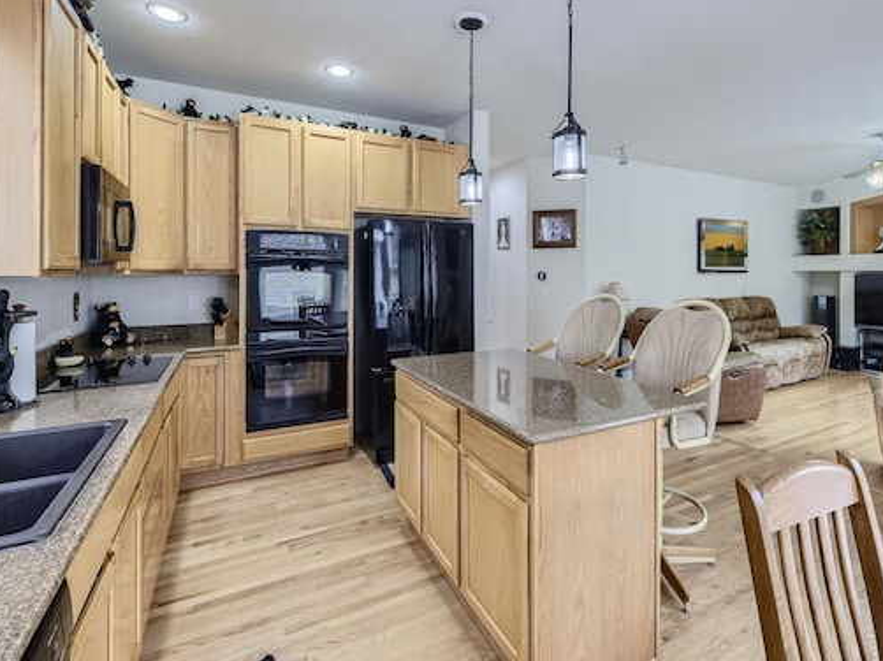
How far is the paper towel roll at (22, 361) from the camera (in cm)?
180.4
